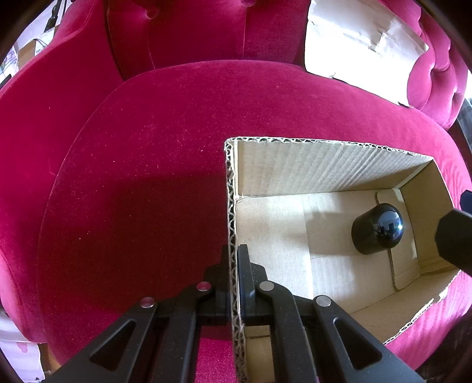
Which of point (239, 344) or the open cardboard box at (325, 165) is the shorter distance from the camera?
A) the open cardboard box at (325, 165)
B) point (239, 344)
B
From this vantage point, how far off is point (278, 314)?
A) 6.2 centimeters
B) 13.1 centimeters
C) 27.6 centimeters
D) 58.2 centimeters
A
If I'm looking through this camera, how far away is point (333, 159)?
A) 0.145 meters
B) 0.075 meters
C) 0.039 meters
A
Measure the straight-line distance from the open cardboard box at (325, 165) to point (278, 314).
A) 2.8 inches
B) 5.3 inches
B
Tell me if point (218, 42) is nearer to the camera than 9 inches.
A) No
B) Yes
A
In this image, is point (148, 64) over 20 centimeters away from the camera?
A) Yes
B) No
A
